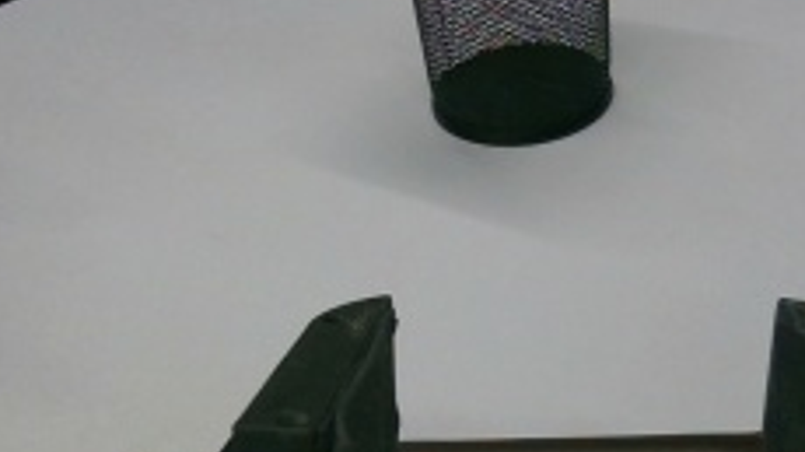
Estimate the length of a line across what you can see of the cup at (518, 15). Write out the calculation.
Real size ≈ 7.5 cm
Endpoints: (417, 18), (606, 14)
Size in the image = √((606 − 417)² + (18 − 14)²) = 189 px
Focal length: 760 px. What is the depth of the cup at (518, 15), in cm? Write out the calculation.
Depth = focal length × real size ÷ size in the image = 760 × 7.5 ÷ 189 = 30.2 cm
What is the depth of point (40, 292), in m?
0.283
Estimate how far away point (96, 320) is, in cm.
26.8
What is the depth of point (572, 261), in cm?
26.7
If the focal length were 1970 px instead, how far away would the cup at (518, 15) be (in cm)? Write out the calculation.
Depth = focal length × real size ÷ size in the image = 1970 × 7.5 ÷ 189 = 78.2 cm
